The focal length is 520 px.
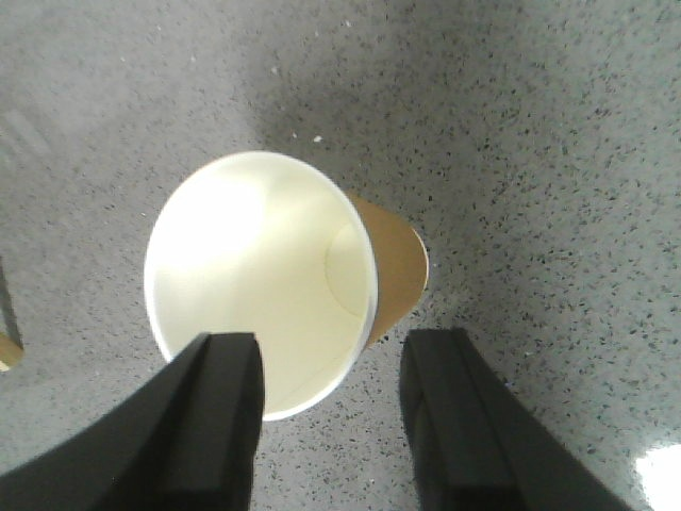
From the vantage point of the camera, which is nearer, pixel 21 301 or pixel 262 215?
pixel 262 215

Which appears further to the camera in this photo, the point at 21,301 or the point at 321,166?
the point at 21,301

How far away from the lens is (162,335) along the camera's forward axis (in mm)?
189

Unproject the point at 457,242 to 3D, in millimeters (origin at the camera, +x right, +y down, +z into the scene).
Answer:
(67, 4, 276)

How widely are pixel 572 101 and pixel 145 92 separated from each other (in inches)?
10.81

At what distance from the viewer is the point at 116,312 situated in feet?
1.235

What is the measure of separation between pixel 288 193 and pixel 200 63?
17.8 centimetres

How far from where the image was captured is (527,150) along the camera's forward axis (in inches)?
10.40

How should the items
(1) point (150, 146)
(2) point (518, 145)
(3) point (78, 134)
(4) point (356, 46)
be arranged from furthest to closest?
1. (3) point (78, 134)
2. (1) point (150, 146)
3. (4) point (356, 46)
4. (2) point (518, 145)

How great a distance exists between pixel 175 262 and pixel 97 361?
227mm

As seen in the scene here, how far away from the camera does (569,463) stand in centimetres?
7.2

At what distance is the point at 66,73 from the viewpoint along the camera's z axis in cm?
40.6

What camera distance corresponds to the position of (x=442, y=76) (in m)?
0.284

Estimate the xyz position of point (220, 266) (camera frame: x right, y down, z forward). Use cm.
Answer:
(-4.5, 1.4, 21.9)

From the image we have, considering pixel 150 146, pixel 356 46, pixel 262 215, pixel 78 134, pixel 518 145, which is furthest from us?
pixel 78 134

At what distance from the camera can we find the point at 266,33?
1.085 ft

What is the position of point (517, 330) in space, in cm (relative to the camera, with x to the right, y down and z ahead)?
(9.4, 4.8, 26.3)

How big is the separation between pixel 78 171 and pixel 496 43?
12.03 inches

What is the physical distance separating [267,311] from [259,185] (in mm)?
58

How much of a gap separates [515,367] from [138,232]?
0.258m

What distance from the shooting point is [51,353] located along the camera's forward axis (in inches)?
15.88

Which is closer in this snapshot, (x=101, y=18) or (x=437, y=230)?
(x=437, y=230)

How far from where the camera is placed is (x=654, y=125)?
0.242 metres
